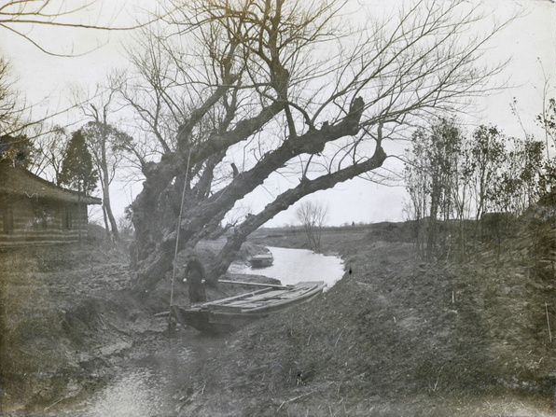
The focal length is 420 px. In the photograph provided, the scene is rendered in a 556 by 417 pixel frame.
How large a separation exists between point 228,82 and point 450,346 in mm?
7632

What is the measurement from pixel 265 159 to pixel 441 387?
7.96 m

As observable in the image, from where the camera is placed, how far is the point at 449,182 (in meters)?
9.48

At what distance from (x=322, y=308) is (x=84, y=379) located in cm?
445

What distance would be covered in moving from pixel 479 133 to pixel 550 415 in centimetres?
616

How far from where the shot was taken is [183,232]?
39.1 feet

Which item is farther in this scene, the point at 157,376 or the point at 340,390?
the point at 157,376

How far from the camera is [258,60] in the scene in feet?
30.9

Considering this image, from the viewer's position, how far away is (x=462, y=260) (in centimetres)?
842

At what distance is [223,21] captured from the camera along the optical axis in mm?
7348

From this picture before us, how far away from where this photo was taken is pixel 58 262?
44.4 ft

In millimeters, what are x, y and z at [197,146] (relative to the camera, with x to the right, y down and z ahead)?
(-2179, -1663, 11445)

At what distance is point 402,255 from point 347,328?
8.74 m

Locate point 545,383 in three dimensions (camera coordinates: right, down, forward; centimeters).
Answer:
(243, 159, 385)

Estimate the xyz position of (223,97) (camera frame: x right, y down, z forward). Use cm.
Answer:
(-165, -335, 1279)

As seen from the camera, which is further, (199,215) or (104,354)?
(199,215)

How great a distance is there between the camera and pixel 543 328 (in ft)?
14.8

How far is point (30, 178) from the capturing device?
1667 cm

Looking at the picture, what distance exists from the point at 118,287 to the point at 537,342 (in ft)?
33.7

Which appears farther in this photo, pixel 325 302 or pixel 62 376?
pixel 325 302

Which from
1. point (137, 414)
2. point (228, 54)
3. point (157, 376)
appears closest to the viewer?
point (137, 414)

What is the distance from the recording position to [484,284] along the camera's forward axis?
5906 mm

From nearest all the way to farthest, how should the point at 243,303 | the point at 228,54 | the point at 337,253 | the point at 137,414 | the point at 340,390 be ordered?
the point at 340,390 < the point at 137,414 < the point at 228,54 < the point at 243,303 < the point at 337,253
